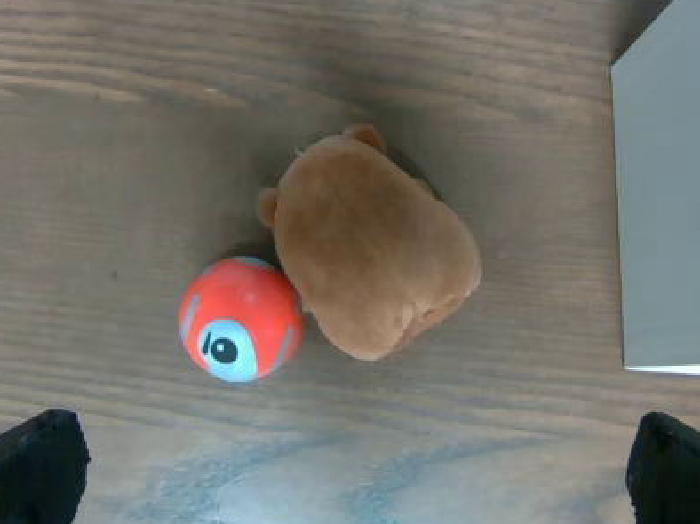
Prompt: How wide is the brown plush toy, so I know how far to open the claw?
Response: Around 73 mm.

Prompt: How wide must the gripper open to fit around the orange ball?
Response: Around 54 mm.

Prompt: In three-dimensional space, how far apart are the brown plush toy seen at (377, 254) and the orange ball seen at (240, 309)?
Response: Around 68 mm.

